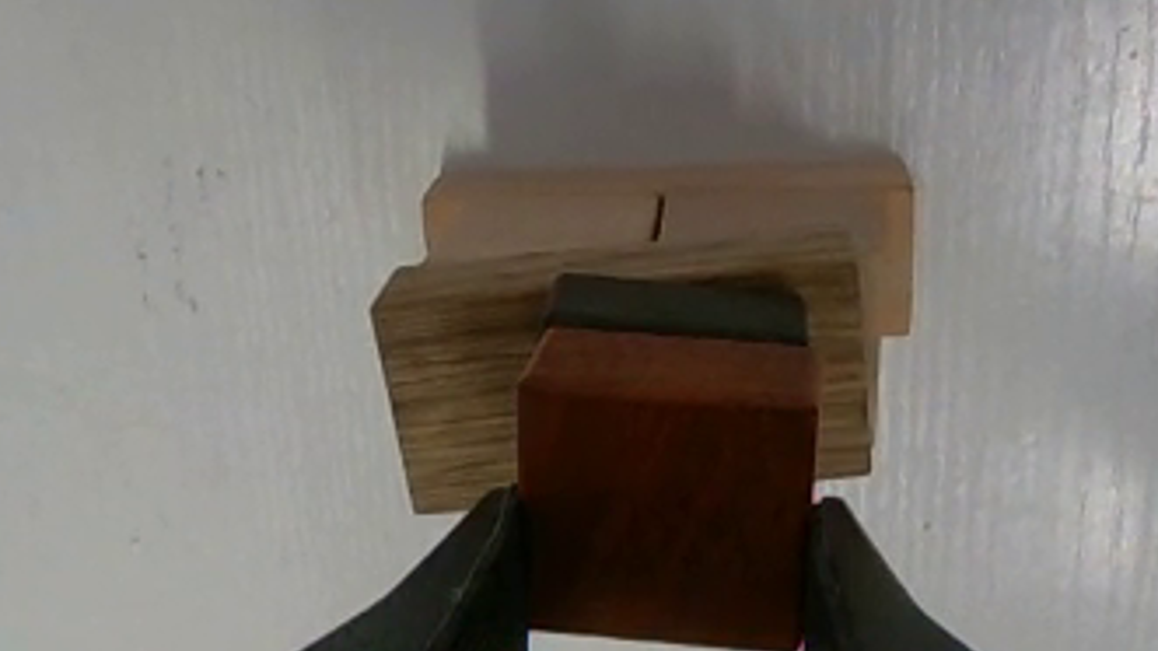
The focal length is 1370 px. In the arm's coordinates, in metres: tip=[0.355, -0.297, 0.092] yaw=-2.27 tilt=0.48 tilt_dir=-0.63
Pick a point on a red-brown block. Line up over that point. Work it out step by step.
Red-brown block: at (669, 484)
Going straight down, the gripper lands at: (668, 517)
Offset right in the image ≈ 0.001 m
Offset up in the image ≈ 0.008 m
Image right, in the arm's axes = (cos(yaw), sin(yaw)) = (cos(-2.27), sin(-2.27)) = (-0.644, -0.765)
Image up, in the arm's axes = (-sin(yaw), cos(yaw)) = (0.765, -0.644)
Move = offset right · image right + offset up · image up = 0.001 · (-0.644, -0.765) + 0.008 · (0.765, -0.644) = (0.005, -0.006) m
Target = tip + move = (0.355, -0.297) + (0.005, -0.006) = (0.360, -0.303) m
Distance to move = √(0.005² + (-0.006)²) = 0.008 m
Lined up to begin with (within 0.02 m)? 0.008 < 0.02, so yes
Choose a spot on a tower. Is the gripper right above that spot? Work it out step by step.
Tower: at (449, 414)
Going straight down, the gripper lands at: (668, 517)
Offset right in the image ≈ -0.028 m
Offset up in the image ≈ 0.001 m
Image right, in the arm's axes = (cos(yaw), sin(yaw)) = (cos(-2.27), sin(-2.27)) = (-0.644, -0.765)
Image up, in the arm's axes = (-sin(yaw), cos(yaw)) = (0.765, -0.644)
Move = offset right · image right + offset up · image up = -0.028 · (-0.644, -0.765) + 0.001 · (0.765, -0.644) = (0.019, 0.021) m
Target = tip + move = (0.355, -0.297) + (0.019, 0.021) = (0.374, -0.276) m
Distance to move = √(0.019² + 0.021²) = 0.028 m
Lined up (within 0.02 m)? 0.028 ≥ 0.02, so no
